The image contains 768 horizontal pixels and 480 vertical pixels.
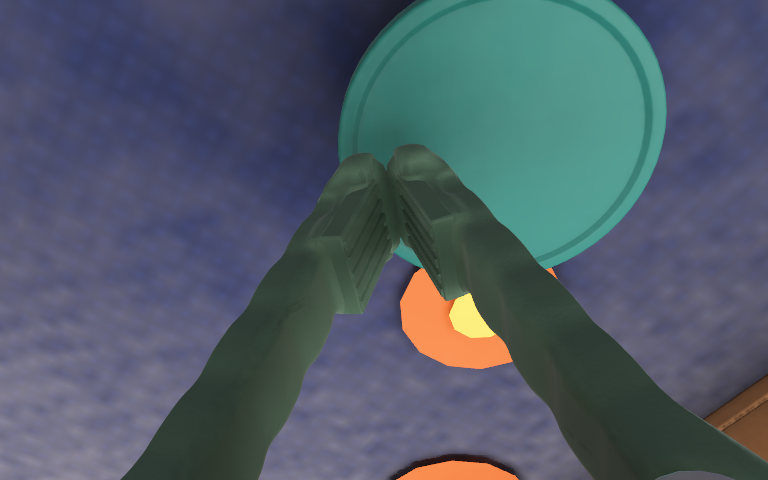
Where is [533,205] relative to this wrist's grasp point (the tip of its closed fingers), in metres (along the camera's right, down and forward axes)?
(0.053, 0.001, 0.036)

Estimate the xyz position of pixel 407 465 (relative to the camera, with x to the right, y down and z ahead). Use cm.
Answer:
(1.6, 15.6, 38.9)

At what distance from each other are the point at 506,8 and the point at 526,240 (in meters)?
0.09

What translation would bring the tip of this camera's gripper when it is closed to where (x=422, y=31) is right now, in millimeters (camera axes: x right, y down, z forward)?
(9, -52, 2)

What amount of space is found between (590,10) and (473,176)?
6.5 cm

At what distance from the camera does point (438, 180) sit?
0.500 ft

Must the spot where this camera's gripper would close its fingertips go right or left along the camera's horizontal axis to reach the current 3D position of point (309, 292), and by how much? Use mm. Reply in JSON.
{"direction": "left", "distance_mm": 20}

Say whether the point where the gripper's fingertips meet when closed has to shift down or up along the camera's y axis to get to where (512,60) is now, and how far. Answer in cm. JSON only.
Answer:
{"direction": "up", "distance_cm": 4.4}

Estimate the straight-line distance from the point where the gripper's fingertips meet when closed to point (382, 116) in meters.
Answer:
0.03

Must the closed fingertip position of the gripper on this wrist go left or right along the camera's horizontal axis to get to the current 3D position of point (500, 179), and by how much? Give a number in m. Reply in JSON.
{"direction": "right", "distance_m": 0.040}

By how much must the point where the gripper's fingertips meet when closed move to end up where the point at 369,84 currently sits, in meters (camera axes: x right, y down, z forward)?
(-0.008, -0.037, 0.010)

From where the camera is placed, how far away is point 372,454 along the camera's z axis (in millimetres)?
382

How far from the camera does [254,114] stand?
25.3 cm

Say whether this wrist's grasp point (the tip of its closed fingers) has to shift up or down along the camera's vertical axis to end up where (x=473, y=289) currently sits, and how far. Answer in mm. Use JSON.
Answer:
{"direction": "down", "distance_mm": 26}

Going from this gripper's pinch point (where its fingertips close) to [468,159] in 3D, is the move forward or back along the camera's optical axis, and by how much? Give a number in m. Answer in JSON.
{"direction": "forward", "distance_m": 0.026}

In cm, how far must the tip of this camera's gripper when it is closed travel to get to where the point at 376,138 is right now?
3.1

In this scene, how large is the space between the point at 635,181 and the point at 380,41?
0.10 m

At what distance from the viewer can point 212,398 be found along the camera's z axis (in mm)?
101

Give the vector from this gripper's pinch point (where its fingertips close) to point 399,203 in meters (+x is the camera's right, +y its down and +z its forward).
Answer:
(0.002, 0.004, -0.012)

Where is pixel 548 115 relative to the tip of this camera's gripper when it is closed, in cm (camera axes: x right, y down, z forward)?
(5.3, -2.8, 1.7)
